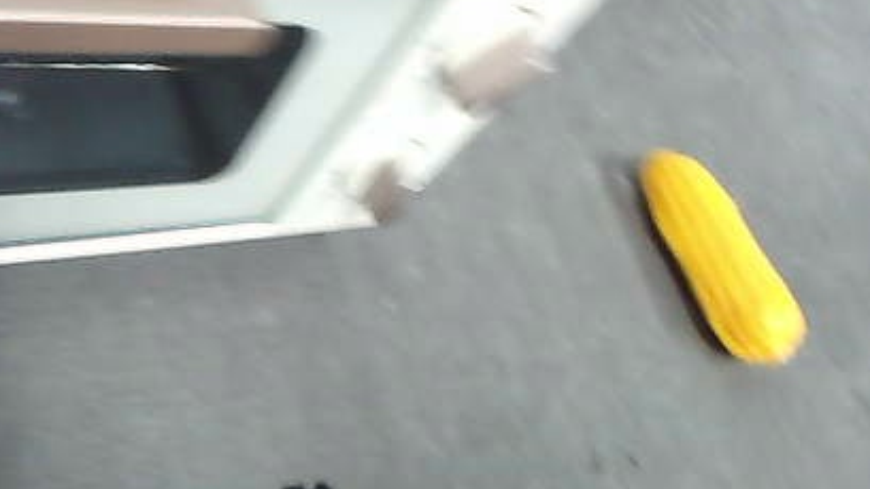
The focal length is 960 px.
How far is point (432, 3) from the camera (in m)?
0.296
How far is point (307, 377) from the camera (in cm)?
42.3
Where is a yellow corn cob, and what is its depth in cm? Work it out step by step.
Position in the image: (754, 315)
Edge pixels: (653, 154), (783, 361)
Size in the image = sqrt((783 - 653)^2 + (361 - 154)^2) = 244 px
True size ≈ 14.1 cm
Distance = focal length * true size / size in the image = 960 * 14.1 / 244 = 55.5 cm
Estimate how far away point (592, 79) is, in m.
0.616
